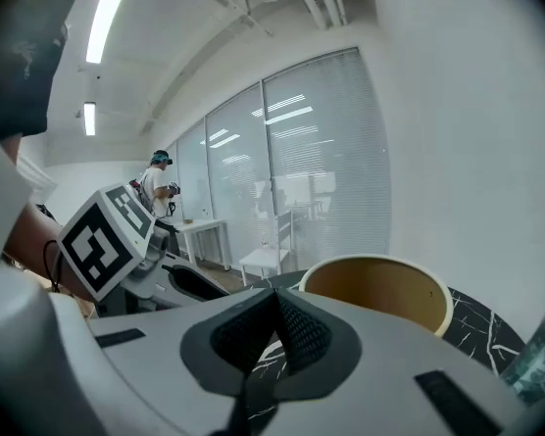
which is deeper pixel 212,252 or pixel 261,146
Pixel 212,252.
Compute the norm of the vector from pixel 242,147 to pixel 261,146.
28cm.
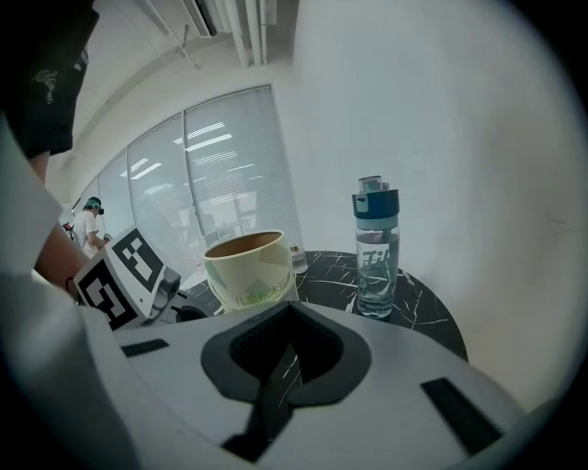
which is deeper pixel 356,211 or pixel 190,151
Pixel 190,151.
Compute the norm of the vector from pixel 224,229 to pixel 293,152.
109cm.
